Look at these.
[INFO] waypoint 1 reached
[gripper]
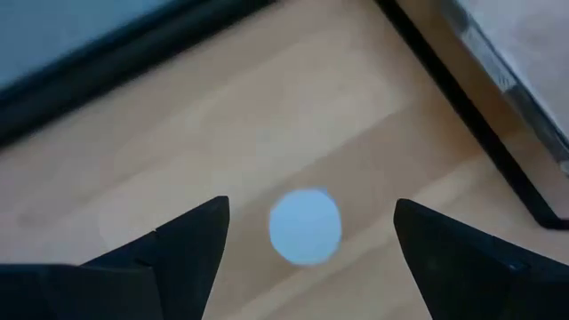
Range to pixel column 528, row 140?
5.8 in

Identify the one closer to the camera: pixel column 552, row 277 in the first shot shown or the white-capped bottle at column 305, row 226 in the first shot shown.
Pixel column 552, row 277 in the first shot shown

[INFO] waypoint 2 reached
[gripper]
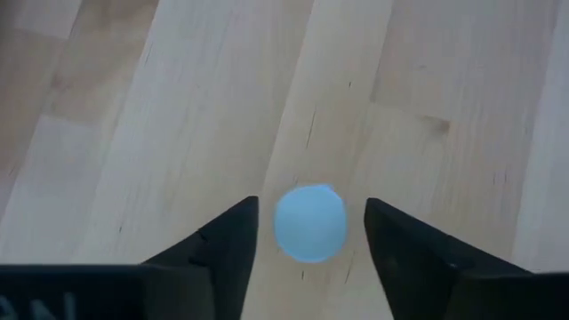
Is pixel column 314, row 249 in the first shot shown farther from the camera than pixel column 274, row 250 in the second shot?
No

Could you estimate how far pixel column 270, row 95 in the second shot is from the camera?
6.6 in

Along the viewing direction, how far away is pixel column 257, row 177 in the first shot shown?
6.6 in

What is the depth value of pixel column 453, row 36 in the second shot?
6.6 in

